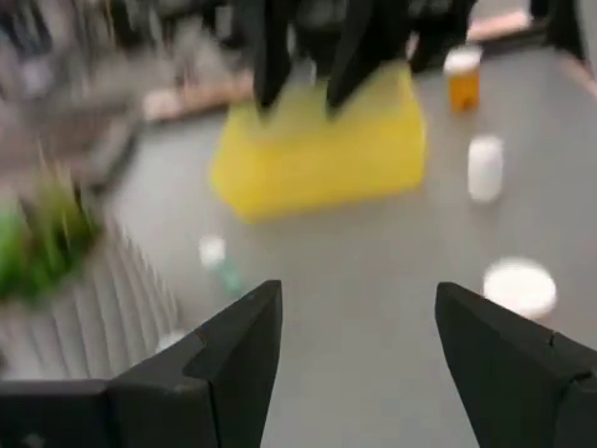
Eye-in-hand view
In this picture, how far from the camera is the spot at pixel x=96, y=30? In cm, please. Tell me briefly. Looks like 384.5 centimeters.
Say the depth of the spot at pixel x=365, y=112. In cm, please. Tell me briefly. Somewhere near 57.2 centimeters.
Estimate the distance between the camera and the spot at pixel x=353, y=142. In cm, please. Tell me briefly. Roughly 55.6 centimeters.
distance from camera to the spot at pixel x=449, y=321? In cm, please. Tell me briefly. Roughly 9.5 centimeters from the viewpoint.
